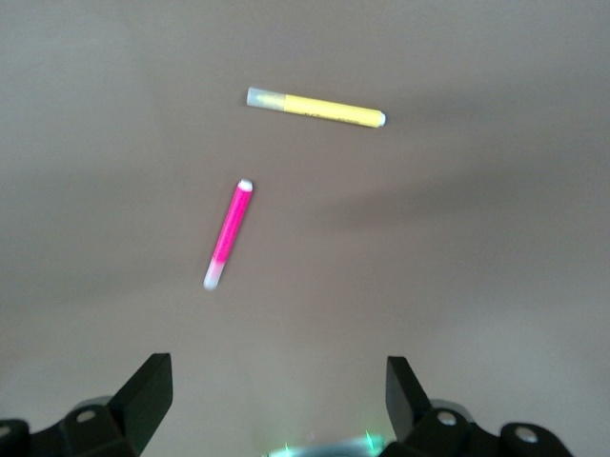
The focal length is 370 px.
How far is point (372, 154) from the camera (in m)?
0.378
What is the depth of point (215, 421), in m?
0.530
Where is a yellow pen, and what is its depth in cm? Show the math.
Location: (261, 99)
Opposite edges: (247, 96), (385, 120)
Size in the image = √((385 − 247)² + (120 − 96)²) = 140 px
True size ≈ 13.2 cm
Distance from the camera = focal length × true size ÷ size in the image = 370 × 13.2 ÷ 140 = 34.9 cm
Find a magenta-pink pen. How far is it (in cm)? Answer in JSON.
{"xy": [242, 194], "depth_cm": 38.0}
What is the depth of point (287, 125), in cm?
36.1
